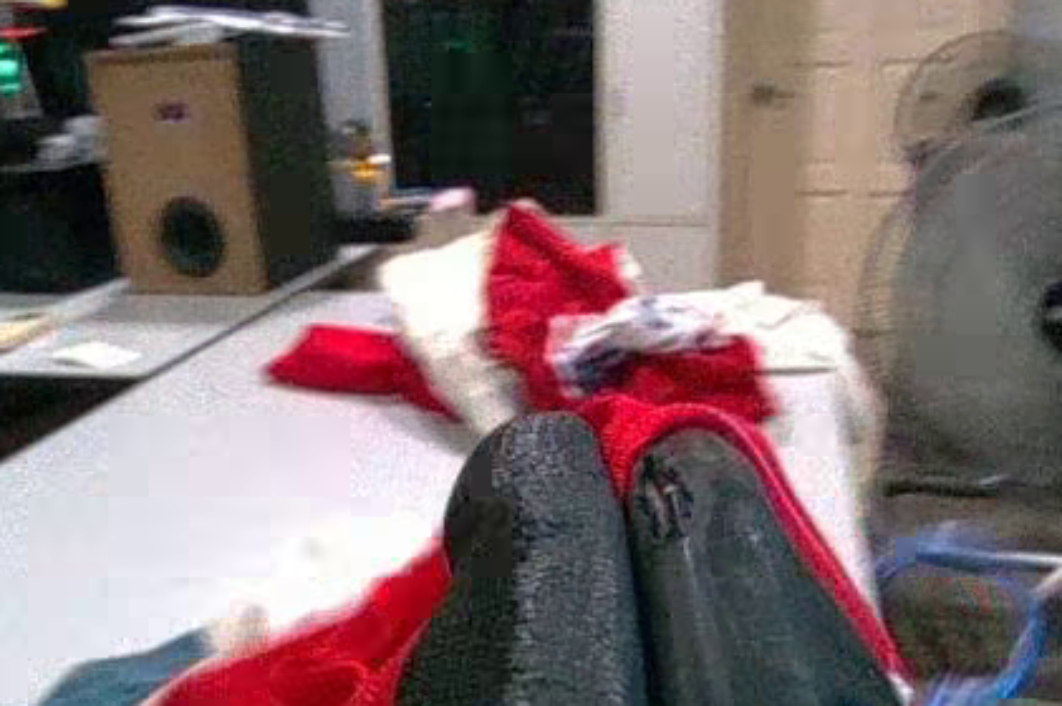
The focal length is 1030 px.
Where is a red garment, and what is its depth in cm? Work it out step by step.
Pixel: (336, 356)
Opposite edges: (360, 392), (374, 330)
Span in pixels = sqrt((374 - 360)^2 + (392 - 330)^2) = 64 px
Real span: about 6.5 cm
Distance from the camera = focal length * real span / span in pixels = 1030 * 6.5 / 64 = 104.6 cm
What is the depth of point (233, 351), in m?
1.141
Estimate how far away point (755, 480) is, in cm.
8.1
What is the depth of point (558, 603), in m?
0.064
